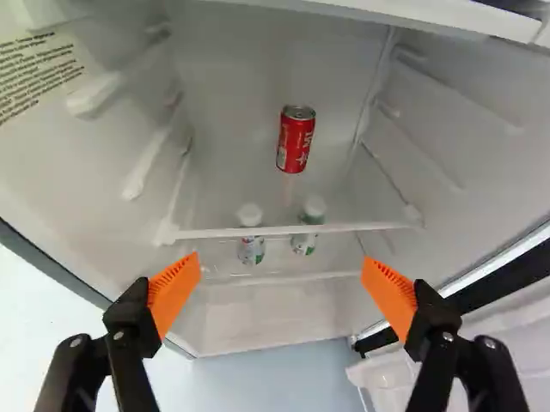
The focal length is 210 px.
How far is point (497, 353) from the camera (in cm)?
9.3
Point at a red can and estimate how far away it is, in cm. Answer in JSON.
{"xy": [295, 140], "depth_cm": 33.6}
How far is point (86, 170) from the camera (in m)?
0.15
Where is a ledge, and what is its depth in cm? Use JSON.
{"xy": [413, 13], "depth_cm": 13.6}
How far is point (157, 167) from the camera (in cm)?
26.4
